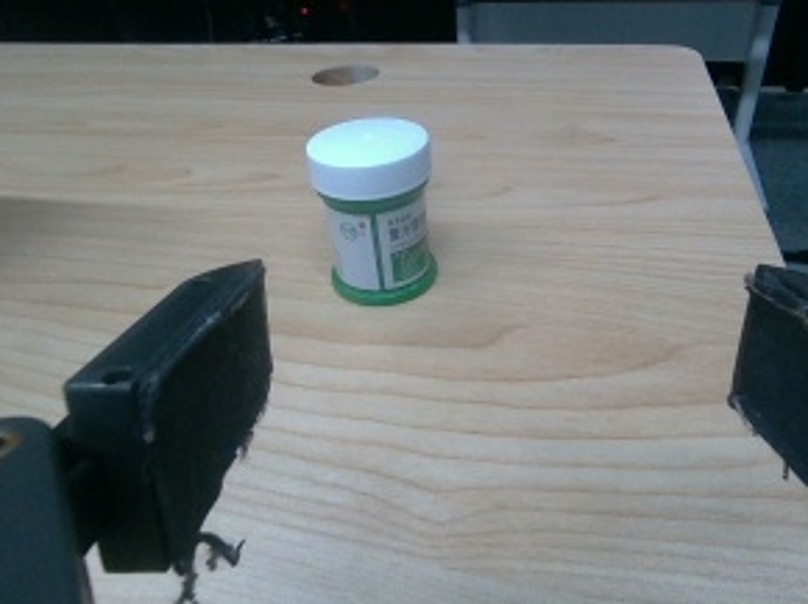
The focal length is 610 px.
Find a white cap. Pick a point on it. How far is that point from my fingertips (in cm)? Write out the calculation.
Where the fingertips would meet: pixel (490, 304), depth: about 11.2 cm
White cap: pixel (366, 151), depth: about 19.1 cm
Ahead = object depth - fingertip depth = 19.1 - 11.2 = 7.9 cm
Right of the fingertips: about -3.3 cm
Down from the fingertips: about -4.4 cm
Total distance = sqrt(ahead^2 + right^2 + down^2) = sqrt(7.9^2 + (-3.3)^2 + (-4.4)^2) = 9.6 cm
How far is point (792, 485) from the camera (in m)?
0.147
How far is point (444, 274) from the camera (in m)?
0.228
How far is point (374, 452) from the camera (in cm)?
16.2
